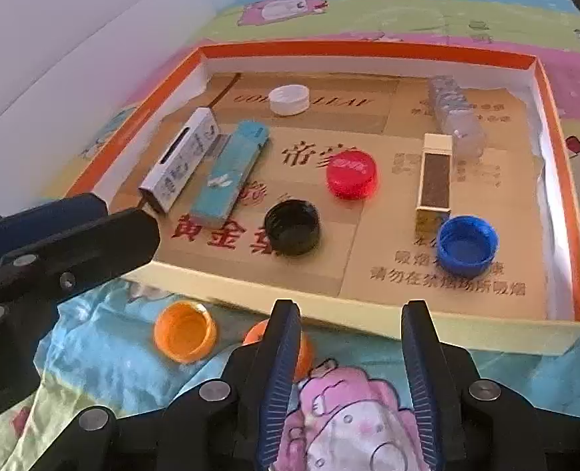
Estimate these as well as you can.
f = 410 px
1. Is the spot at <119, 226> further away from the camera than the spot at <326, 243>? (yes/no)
no
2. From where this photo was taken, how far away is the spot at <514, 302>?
Depth: 17.5 cm.
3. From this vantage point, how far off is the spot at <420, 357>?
It's about 9.3 cm away.
